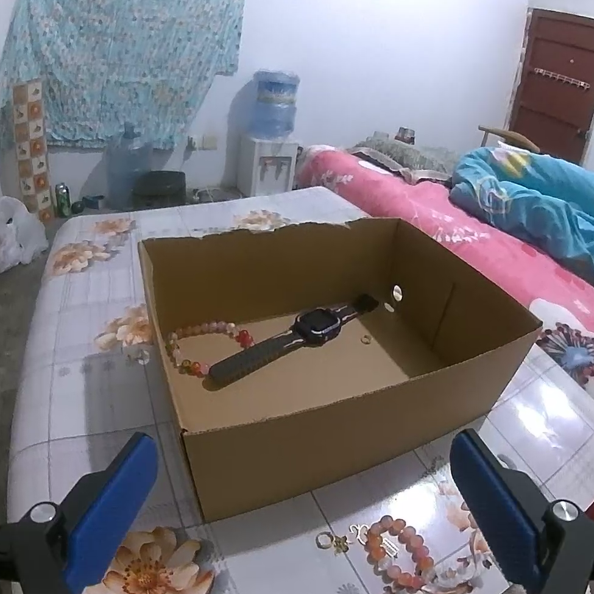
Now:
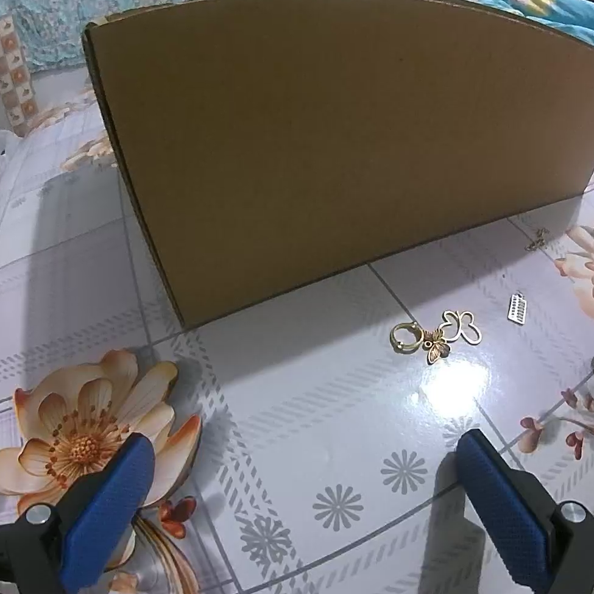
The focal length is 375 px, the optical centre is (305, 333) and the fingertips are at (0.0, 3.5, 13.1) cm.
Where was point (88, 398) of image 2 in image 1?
[146, 552]
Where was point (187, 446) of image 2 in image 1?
[206, 585]
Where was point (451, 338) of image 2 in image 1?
[351, 541]
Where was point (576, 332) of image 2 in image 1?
[438, 534]
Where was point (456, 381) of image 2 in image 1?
[349, 564]
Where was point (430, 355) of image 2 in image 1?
[337, 550]
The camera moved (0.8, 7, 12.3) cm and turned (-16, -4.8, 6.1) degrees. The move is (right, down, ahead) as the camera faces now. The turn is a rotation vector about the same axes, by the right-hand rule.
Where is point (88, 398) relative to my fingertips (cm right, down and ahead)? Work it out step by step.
Match in image 1: (146, 552)
Lens distortion: too large to triangulate
Estimated depth ~ 12.4 cm
Right of the camera ~ -8.3 cm
Down from the camera ~ 2.4 cm
Offset = (right, down, depth) - fingertips = (-8.3, 2.4, 12.4) - (0.0, 3.5, 13.1) = (-8.3, -1.1, -0.7) cm
Between the fingers? no
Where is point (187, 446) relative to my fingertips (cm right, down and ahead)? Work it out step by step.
Match in image 1: (206, 585)
Lens distortion: too large to triangulate
Estimated depth ~ 11.6 cm
Right of the camera ~ -3.9 cm
Down from the camera ~ 3.7 cm
Offset = (right, down, depth) - fingertips = (-3.9, 3.7, 11.6) - (0.0, 3.5, 13.1) = (-3.9, 0.2, -1.5) cm
Between the fingers? maybe
